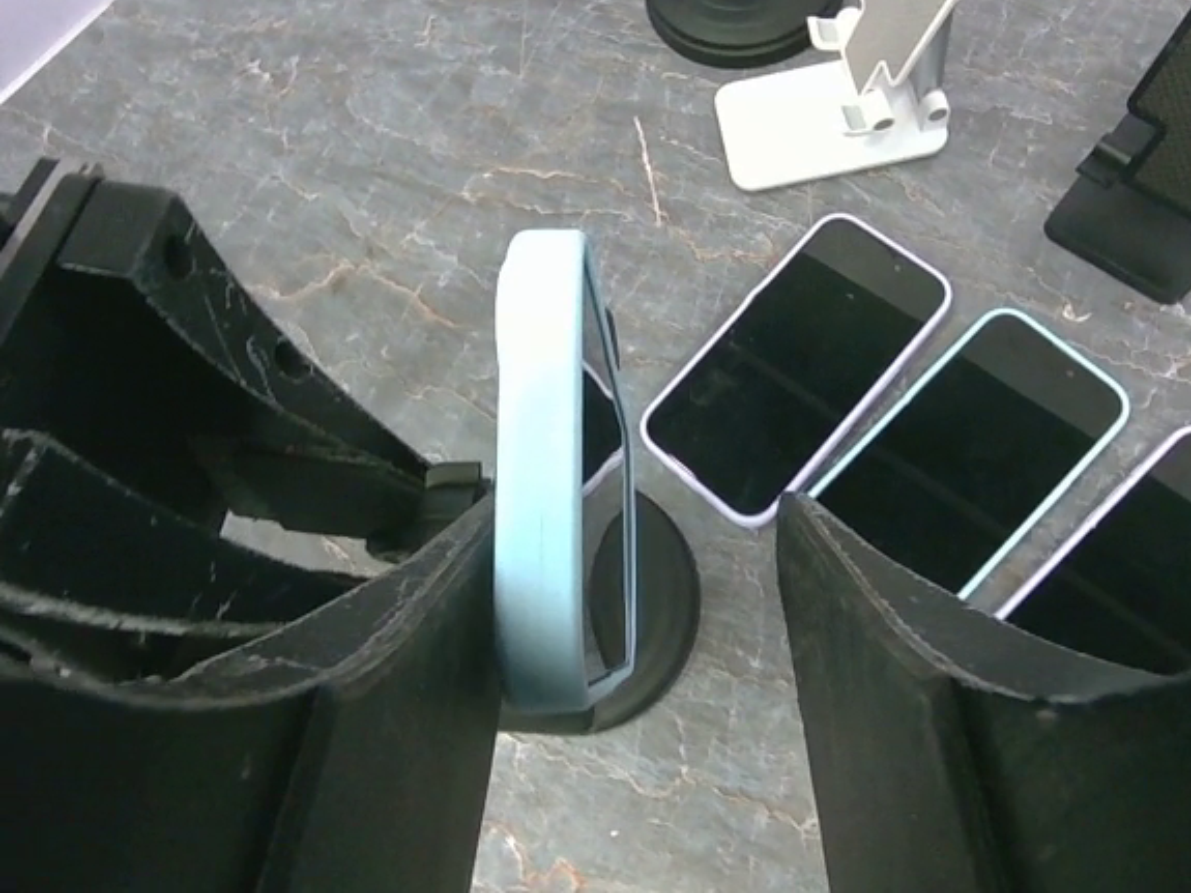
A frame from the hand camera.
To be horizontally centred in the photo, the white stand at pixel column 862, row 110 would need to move left.
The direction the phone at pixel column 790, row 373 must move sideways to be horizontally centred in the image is left.
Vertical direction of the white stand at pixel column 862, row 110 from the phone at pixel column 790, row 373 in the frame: up
